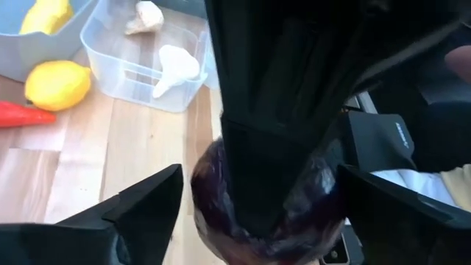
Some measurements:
lateral correction for the dark purple cabbage:
right
Own-frame vertical fingertip shift toward the dark purple cabbage:
down
the red pepper along-axis distance ahead of gripper:
14 cm
left or right from the gripper to the red pepper:
left
